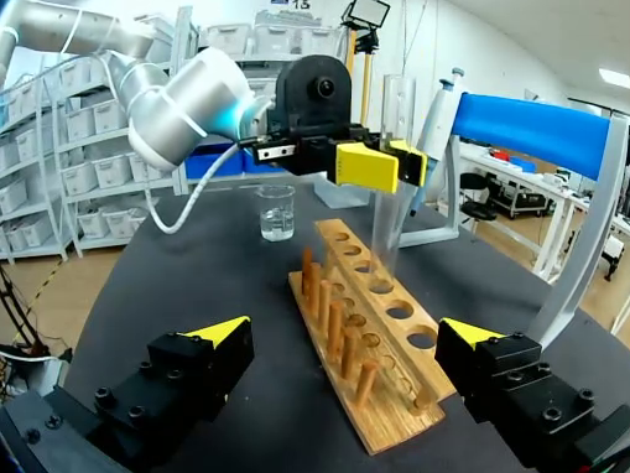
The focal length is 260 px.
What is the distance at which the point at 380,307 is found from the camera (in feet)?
0.599

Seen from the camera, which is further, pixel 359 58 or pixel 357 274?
pixel 359 58

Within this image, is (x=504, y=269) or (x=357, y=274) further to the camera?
(x=504, y=269)

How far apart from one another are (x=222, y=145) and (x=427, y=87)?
86.60 inches

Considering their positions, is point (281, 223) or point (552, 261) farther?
point (552, 261)

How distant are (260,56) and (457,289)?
175.8cm

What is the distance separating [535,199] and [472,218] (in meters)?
1.792

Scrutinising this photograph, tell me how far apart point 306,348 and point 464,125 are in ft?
1.113

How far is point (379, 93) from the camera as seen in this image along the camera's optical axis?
2233 mm

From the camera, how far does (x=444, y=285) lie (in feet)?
1.091

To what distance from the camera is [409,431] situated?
0.486 feet

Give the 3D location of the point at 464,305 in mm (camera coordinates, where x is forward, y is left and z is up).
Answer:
(292, -192, -92)

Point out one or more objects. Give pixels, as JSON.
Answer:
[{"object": "beaker", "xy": [276, 209]}]

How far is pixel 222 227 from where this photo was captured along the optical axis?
0.495 meters

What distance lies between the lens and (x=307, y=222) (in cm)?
51.7

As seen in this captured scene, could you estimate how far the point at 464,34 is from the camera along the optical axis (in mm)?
2061

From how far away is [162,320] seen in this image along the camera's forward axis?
268 mm

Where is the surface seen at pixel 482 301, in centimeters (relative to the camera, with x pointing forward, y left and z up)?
(29.4, -22.3, -9.1)
